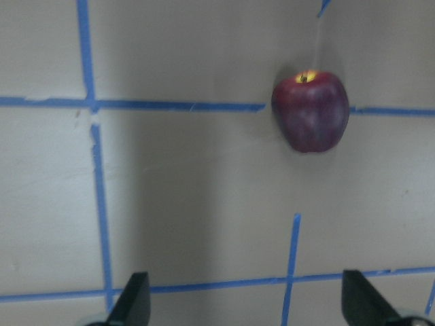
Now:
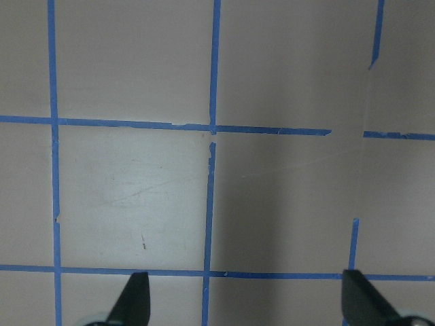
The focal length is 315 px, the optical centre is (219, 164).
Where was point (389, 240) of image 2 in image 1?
[334, 236]
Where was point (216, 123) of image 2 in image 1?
[96, 98]
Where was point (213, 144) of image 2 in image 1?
[96, 126]
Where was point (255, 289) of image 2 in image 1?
[172, 304]
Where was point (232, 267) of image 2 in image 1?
hidden
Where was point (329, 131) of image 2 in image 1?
[262, 106]
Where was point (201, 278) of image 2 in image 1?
[102, 298]
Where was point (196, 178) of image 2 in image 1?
[76, 175]
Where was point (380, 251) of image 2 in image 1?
[323, 250]
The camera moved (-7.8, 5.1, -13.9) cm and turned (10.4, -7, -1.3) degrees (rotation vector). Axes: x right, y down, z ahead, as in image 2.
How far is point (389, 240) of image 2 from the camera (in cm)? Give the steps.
Same point in image 1: (334, 236)
Lens distortion: small
With the camera's turn undone = (334, 236) rotated by (-10.4, 7, 1.3) degrees = (387, 309)
Parallax in y = 309 − 240 = 69 px
Pixels from centre = 309 − 164 = 145 px
Depth = (focal length × move down − pixels from centre × move ahead) ÷ parallax = (315 × 5.1 − 145 × (-13.9)) ÷ 69 = (1606.5 − (-2015.5)) ÷ 69 = 3622 ÷ 69 = 52.5 cm
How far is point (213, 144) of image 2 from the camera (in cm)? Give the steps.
Same point in image 1: (96, 126)
Lens distortion: small
With the camera's turn undone = (96, 126) rotated by (-10.4, 7, 1.3) degrees = (139, 182)
Parallax in x = 139 − 213 = -74 px
Pixels from centre = 139 − 219 = -80 px
Depth = (focal length × move right − pixels from centre × move ahead) ÷ parallax = (315 × (-7.8) − (-80) × (-13.9)) ÷ (-74) = (-2457 − 1112) ÷ (-74) = -3569 ÷ (-74) = 48.2 cm
